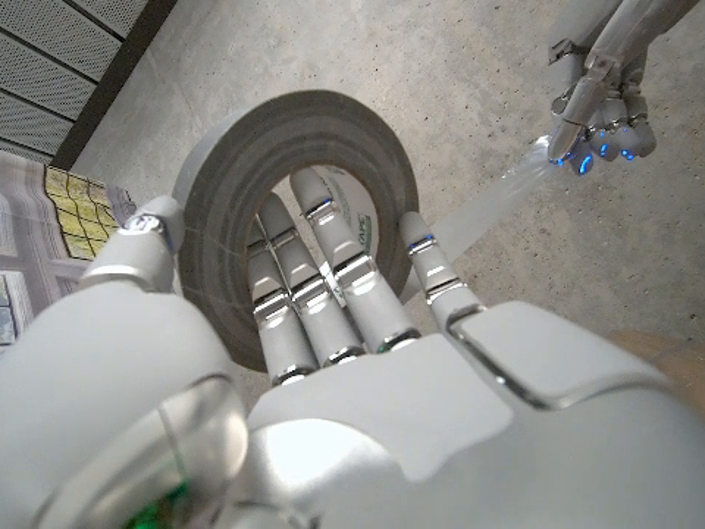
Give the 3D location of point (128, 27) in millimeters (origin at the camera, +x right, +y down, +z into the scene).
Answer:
(-834, -812, 1124)

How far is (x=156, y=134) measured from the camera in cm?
113.1

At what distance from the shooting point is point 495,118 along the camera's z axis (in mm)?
718

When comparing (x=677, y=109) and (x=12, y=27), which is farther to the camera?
(x=12, y=27)

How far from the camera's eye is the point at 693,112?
61.6 centimetres

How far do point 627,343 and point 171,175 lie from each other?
4.038ft

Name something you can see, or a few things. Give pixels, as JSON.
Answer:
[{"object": "grey duck tape roll", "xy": [285, 118]}]

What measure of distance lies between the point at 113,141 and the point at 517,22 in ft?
4.611

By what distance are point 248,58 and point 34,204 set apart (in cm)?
69.3

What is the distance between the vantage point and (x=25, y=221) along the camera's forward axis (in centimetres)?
56.7

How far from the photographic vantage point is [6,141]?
113.8cm

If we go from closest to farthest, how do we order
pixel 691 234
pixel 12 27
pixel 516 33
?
pixel 691 234 → pixel 516 33 → pixel 12 27

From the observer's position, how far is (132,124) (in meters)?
1.194

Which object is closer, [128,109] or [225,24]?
[225,24]

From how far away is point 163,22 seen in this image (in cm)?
117.0

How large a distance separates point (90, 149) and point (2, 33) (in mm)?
431

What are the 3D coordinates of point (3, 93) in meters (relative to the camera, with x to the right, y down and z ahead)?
(-1.276, -0.579, 1.036)

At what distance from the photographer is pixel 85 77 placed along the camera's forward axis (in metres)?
1.148
